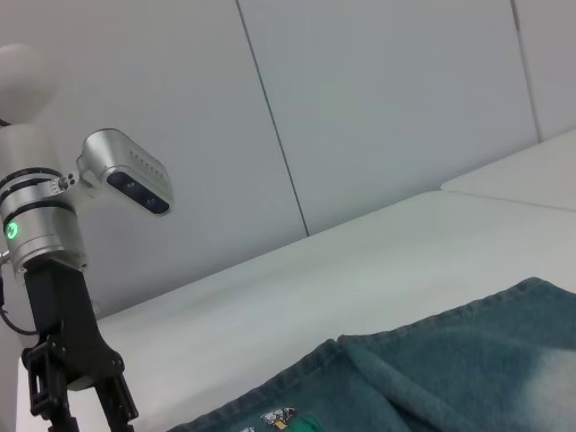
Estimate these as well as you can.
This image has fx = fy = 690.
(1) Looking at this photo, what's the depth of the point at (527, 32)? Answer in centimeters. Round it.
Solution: That's 100 cm.
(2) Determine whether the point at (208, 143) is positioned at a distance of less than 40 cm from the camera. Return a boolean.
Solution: False
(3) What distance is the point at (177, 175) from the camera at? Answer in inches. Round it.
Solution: The depth is 35 in.
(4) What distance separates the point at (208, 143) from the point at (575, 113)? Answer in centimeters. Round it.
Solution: My estimate is 57 cm.
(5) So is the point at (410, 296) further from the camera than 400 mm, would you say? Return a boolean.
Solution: True
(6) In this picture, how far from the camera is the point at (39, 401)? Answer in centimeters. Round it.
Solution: That's 47 cm.
